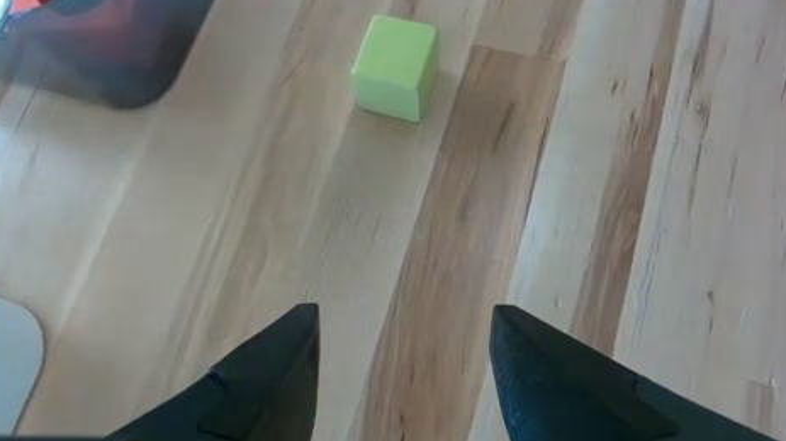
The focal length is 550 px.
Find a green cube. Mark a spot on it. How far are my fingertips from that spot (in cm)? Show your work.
Where the fingertips would meet: pixel (415, 333), depth ~ 11.0 cm
Green cube: pixel (394, 65), depth ~ 22.3 cm
Forward = object depth - fingertip depth = 22.3 - 11.0 = 11.3 cm
Right of the fingertips ~ 0.2 cm
Down from the fingertips ~ -8.9 cm
Distance = sqrt(forward**2 + right**2 + down**2) = sqrt(11.3**2 + 0.2**2 + (-8.9)**2) = 14.4 cm
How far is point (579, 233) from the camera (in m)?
0.222
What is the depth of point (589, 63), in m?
0.244
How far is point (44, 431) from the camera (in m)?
0.225
